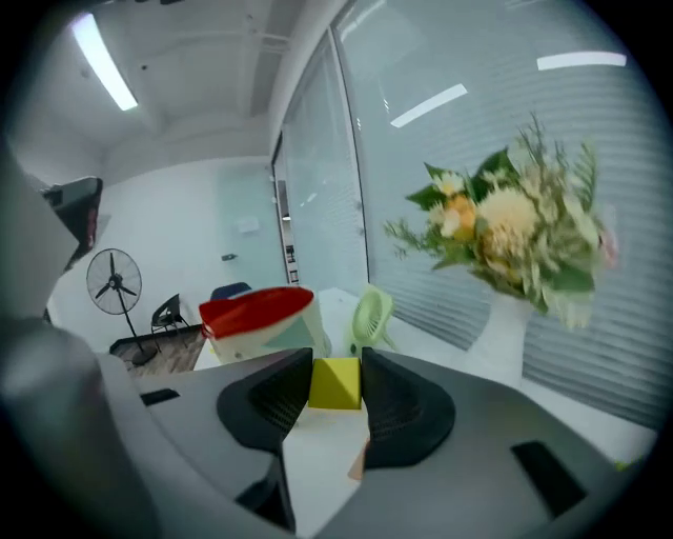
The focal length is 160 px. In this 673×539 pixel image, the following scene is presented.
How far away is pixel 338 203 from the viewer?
70.4cm

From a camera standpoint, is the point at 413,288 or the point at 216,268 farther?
the point at 216,268

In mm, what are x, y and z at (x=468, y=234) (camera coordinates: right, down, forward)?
(128, -35, 128)

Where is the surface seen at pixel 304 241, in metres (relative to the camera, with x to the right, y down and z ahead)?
(-0.263, -0.228, 1.240)

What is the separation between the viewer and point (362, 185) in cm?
53.7

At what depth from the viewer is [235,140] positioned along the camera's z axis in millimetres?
1716

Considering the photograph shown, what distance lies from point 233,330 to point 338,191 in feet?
2.28

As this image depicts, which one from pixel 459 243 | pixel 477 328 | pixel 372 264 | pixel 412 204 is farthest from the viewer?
pixel 372 264

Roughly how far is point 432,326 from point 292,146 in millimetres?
1574

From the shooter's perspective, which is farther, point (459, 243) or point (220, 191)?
point (220, 191)

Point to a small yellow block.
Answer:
[334,380]

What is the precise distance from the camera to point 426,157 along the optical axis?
30.9 centimetres

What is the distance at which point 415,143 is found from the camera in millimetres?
318

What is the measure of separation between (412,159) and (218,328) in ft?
1.70

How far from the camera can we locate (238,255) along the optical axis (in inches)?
81.97

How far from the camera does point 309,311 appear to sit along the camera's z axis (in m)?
0.20

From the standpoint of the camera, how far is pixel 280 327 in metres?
0.17

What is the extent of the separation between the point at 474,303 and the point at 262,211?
98.86 inches
